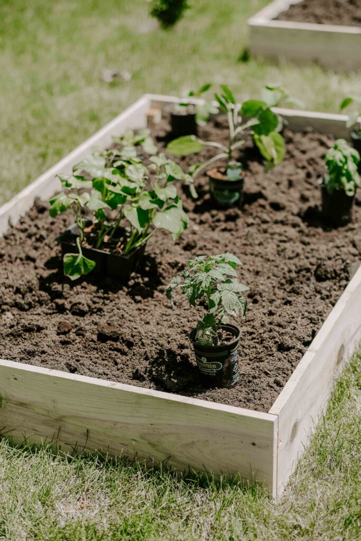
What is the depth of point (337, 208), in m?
4.332
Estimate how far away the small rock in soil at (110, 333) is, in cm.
332.0
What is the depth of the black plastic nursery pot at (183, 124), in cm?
549.6
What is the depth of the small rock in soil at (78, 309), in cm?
351.2
